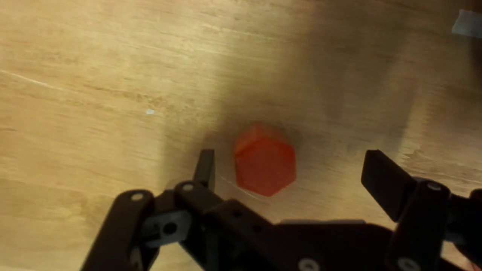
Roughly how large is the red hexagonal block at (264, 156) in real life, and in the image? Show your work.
True size ≈ 4.4 cm
Endpoints: (263, 124), (266, 196)
Size in the image = sqrt((266 - 263)^2 + (196 - 124)^2) = 72 px
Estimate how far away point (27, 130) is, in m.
0.177
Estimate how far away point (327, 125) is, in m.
0.179
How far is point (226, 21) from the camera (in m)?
0.157
